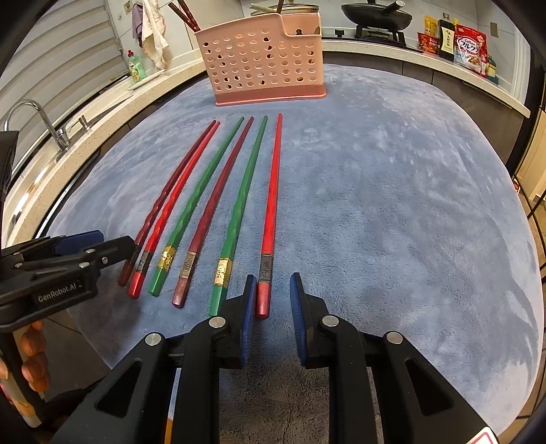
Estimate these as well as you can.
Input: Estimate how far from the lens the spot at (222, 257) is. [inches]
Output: About 5.4 inches from the camera.
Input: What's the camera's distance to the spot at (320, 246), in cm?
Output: Somewhere near 13.5 centimetres.
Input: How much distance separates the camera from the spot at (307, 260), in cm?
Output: Depth: 13.1 centimetres.
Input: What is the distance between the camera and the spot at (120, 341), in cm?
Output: That's 11.1 centimetres.
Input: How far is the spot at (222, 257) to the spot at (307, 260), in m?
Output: The distance is about 0.055 metres.
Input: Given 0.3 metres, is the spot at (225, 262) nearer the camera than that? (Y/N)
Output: Y.
